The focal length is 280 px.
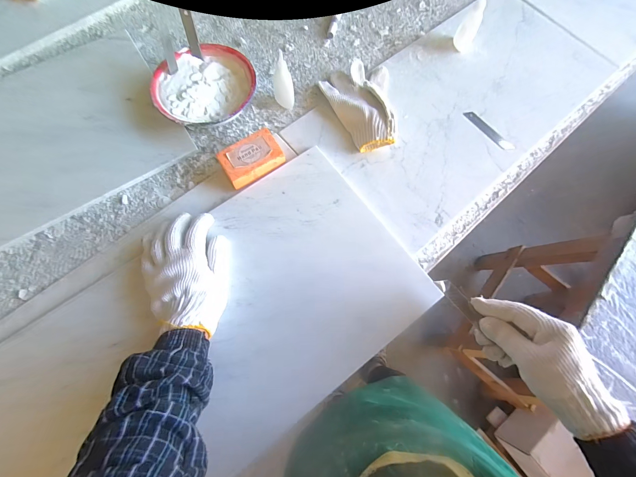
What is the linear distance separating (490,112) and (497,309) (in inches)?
14.31

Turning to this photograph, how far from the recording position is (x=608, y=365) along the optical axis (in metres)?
0.538

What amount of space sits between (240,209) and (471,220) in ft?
1.207

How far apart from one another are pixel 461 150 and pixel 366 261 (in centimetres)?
26.2

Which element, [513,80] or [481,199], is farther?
[513,80]

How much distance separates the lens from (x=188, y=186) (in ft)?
1.481

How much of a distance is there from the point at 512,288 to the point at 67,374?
1461mm

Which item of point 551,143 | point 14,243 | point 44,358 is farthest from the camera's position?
point 551,143

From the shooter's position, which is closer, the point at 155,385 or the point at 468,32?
the point at 155,385

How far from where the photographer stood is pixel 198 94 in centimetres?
46.1

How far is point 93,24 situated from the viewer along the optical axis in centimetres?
54.0

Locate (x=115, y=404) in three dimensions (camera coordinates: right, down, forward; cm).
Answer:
(-17.4, 14.3, 24.1)

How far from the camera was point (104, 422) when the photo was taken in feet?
0.762

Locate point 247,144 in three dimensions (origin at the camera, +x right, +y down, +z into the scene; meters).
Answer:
(-0.109, -0.147, 0.436)

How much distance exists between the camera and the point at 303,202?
43.2 centimetres

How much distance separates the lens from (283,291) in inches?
15.48

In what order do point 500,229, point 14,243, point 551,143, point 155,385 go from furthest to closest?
point 500,229 > point 551,143 > point 14,243 > point 155,385

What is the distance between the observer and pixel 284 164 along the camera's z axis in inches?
17.76

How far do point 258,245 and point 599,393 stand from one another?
40.0cm

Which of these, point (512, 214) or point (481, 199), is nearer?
point (481, 199)

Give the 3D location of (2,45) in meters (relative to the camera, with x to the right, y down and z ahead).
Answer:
(-0.571, -0.350, 0.510)

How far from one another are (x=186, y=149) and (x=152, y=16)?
322 millimetres

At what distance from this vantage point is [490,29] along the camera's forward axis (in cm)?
55.5
